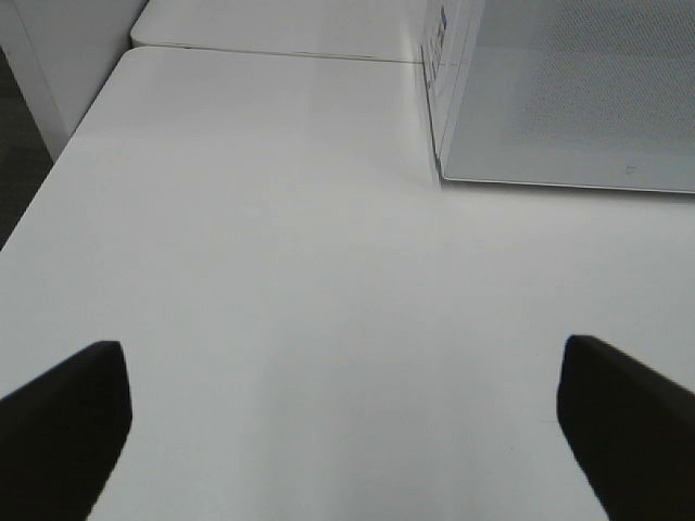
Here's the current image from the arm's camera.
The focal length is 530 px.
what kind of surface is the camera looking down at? a smooth, plain white tabletop
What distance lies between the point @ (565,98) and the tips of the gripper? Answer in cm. 41.9 cm
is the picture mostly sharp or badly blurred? mostly sharp
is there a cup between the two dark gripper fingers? no, nothing there
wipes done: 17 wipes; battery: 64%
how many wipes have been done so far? 17 wipes
